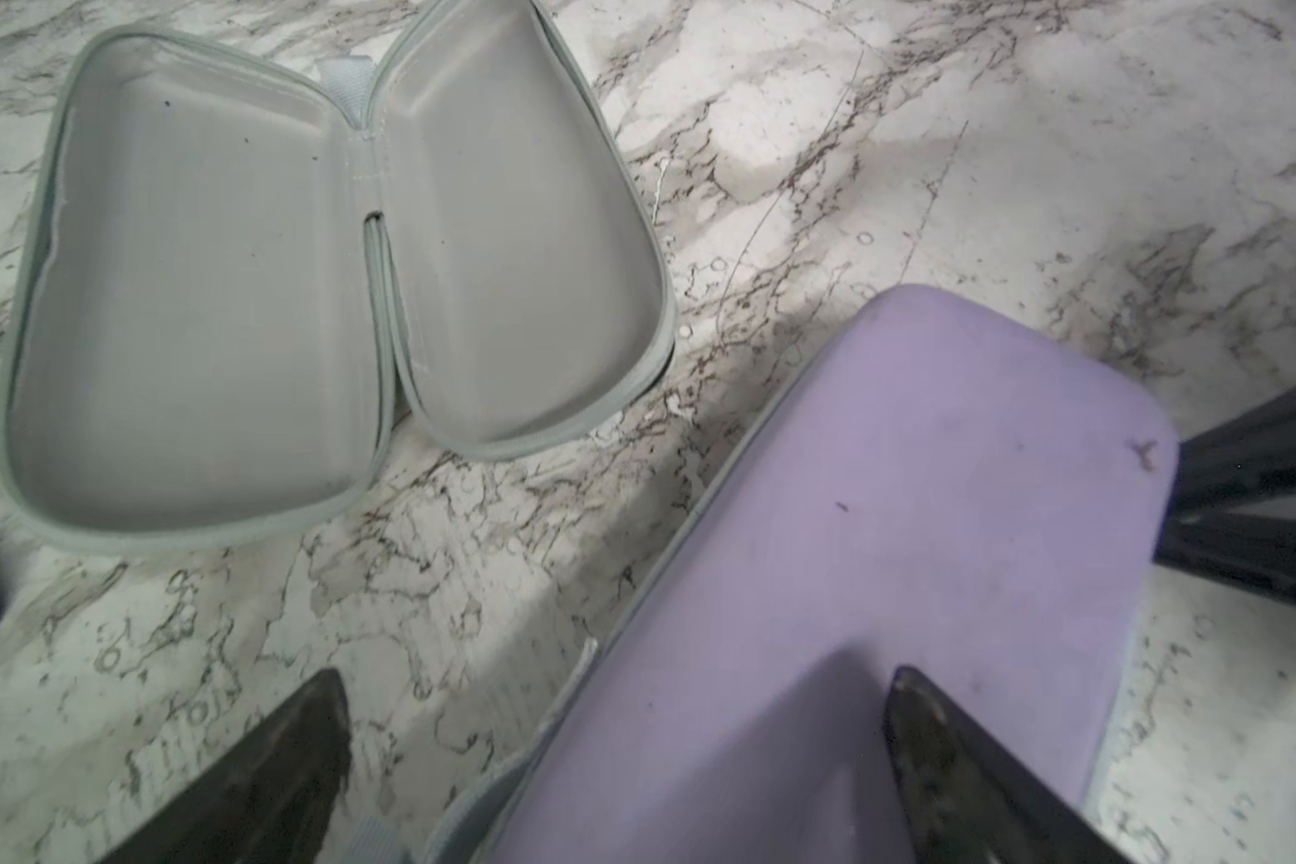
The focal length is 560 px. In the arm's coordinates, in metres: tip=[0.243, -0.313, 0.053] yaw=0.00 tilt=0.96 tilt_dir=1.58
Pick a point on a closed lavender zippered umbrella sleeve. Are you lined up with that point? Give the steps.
Closed lavender zippered umbrella sleeve: pixel (909, 528)
Spot straight below the gripper: (605, 697)
Error right in the image ≈ 0.058 m
Error up in the image ≈ 0.026 m
Image right, in the arm's axes = (cos(yaw), sin(yaw)) = (cos(0.00), sin(0.00)) = (1.000, 0.000)
Image up, in the arm's axes = (-sin(yaw), cos(yaw)) = (0.000, 1.000)
Move = error right * image right + error up * image up = 0.058 * (1.000, 0.000) + 0.026 * (0.000, 1.000) = (0.058, 0.026) m
Target = tip + move = (0.243, -0.313) + (0.058, 0.026) = (0.301, -0.287) m
Length of the move = sqrt(0.058^2 + 0.026^2) = 0.064 m
Lined up (within 0.02 m)? 0.064 >= 0.02, so no
